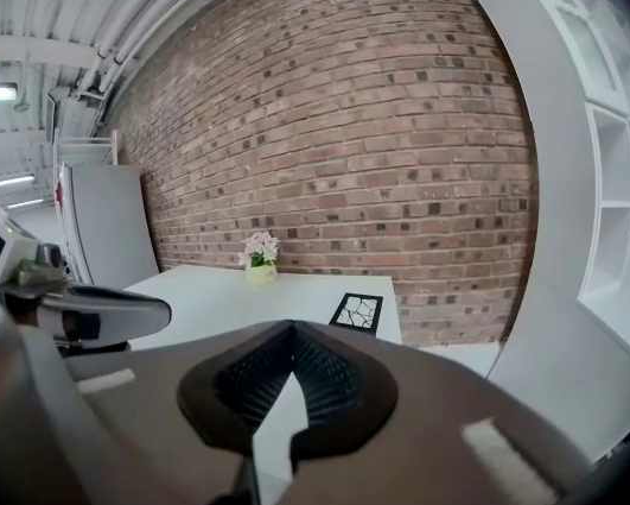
[request] What is the depth value of the spot at column 210, row 87? (Unit: cm) A rough figure will do.
[reply] 59 centimetres
[request] If you measured straight from the spot at column 401, row 94 to the spot at column 436, row 229 with a ruler, what would you get? (Unit: cm) A rough figure will do.
[reply] 47 centimetres
[request] Could you estimate how far the spot at column 436, row 229 is from the camera? (Unit: cm) A rough figure will do.
[reply] 56 centimetres
